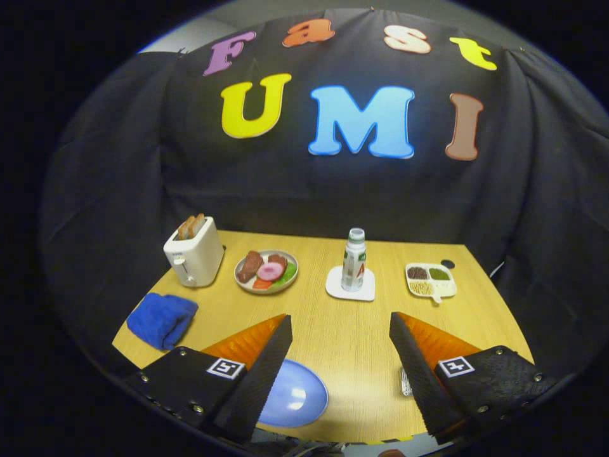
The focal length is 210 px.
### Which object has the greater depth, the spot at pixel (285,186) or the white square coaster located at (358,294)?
spot at pixel (285,186)

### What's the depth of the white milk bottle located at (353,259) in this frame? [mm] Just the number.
483

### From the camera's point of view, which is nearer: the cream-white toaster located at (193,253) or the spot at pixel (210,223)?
cream-white toaster located at (193,253)

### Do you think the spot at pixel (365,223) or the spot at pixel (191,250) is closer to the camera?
spot at pixel (191,250)

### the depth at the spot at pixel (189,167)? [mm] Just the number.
801

